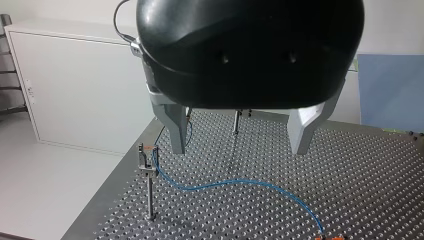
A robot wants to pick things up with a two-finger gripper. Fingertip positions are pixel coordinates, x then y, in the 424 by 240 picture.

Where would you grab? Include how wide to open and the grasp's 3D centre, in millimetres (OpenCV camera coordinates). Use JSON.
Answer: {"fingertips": [[125, 161], [172, 160]], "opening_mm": 79, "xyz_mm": [-112, 59, 521]}

